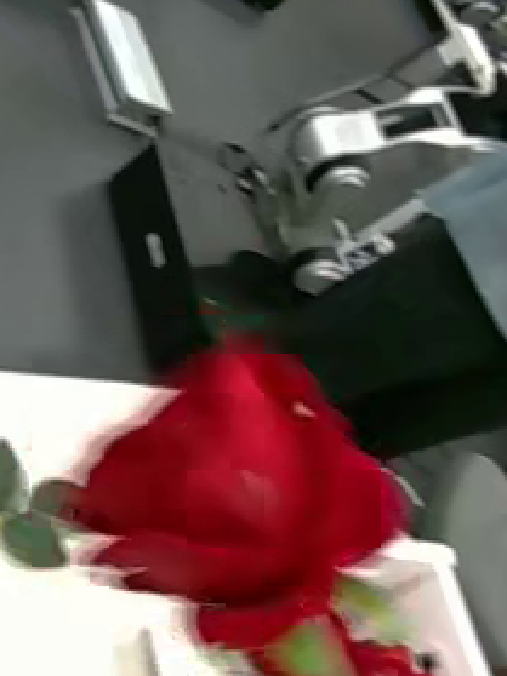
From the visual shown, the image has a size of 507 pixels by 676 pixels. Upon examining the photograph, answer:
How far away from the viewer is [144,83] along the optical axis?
106.64 inches

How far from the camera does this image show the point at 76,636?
0.616 meters

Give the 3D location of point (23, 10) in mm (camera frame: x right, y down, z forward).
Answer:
(-626, -894, 2515)

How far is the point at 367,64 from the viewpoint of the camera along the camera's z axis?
486.2 cm

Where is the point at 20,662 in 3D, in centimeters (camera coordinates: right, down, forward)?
(-14.2, 19.8, 57.0)

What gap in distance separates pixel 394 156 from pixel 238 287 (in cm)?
48.0

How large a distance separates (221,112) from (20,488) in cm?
273.9

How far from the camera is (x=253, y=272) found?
239.9 centimetres

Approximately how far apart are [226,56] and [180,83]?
0.489 meters

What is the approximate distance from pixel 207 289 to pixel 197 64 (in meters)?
1.382

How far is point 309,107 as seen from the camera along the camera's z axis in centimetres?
386.7

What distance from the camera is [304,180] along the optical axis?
6.886 feet

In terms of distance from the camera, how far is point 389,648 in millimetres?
711

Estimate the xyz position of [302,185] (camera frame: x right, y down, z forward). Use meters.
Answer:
(0.103, -0.338, 2.116)

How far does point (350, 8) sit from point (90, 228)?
3.436 metres

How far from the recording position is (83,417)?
72.3 centimetres

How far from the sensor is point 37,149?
7.372 feet
